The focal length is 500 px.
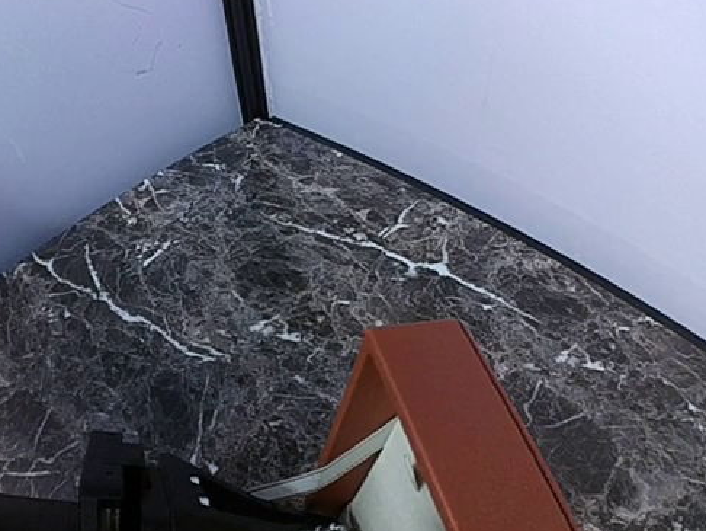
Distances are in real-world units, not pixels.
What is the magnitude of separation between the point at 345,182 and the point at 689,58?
1.207ft

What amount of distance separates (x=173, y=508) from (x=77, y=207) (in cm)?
53.8

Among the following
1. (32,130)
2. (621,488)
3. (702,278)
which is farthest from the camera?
(32,130)

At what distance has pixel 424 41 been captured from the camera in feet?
1.51

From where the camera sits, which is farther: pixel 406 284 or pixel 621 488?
pixel 406 284

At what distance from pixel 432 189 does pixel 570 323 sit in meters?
0.22

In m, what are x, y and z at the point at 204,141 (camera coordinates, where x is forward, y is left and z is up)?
(0.679, 0.211, 0.179)

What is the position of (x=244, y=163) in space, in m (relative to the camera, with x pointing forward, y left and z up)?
(0.580, 0.129, 0.123)

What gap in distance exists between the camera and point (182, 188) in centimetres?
55.0

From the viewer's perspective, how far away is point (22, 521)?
0.12m

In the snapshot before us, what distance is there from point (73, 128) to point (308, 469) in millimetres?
465

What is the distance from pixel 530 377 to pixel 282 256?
9.67 inches

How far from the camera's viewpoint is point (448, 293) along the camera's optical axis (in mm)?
427

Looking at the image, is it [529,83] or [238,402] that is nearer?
[238,402]

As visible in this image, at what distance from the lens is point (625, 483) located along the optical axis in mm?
295

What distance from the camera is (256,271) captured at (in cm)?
44.9

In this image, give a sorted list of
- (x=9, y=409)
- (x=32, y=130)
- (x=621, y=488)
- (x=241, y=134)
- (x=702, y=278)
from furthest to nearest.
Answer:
(x=241, y=134) → (x=32, y=130) → (x=702, y=278) → (x=9, y=409) → (x=621, y=488)

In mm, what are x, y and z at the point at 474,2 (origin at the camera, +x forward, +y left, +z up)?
(400, -111, 238)

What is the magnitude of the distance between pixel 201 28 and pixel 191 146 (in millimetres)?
167

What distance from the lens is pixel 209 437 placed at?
331 millimetres

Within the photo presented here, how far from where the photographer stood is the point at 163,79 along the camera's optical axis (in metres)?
0.58

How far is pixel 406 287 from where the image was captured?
433mm

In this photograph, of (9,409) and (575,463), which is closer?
(575,463)
